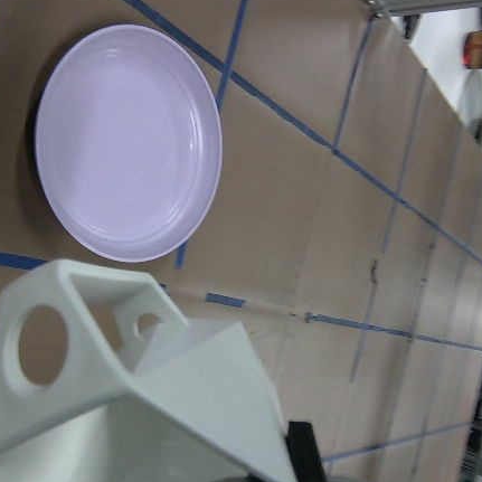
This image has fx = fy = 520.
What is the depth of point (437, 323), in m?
1.184
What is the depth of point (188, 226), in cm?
50.9
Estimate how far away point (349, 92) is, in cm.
72.3
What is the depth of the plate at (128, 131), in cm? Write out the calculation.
Real span ~ 19.4 cm
Edges: (128, 25), (128, 261)
Apparent span = 261 - 25 = 236 px
Distance from the camera = focal length * real span / apparent span = 520 * 19.4 / 236 = 42.7 cm
